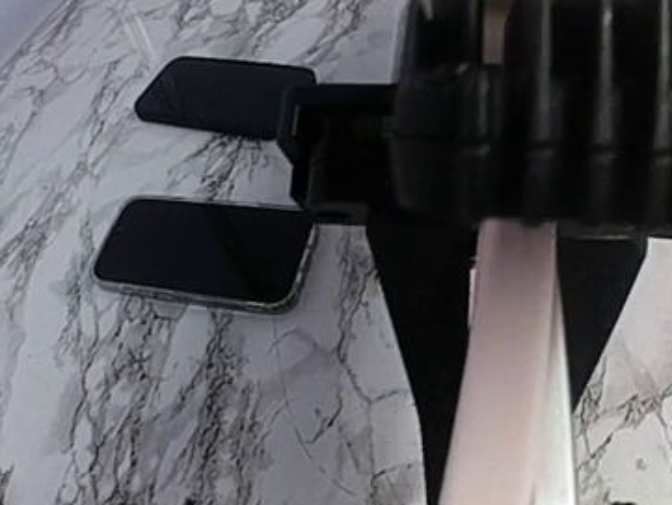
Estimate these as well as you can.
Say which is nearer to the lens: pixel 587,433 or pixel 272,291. Going with pixel 587,433.
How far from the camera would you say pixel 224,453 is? Looks like 32.5 cm.
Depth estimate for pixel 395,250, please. 12.7 cm, roughly.
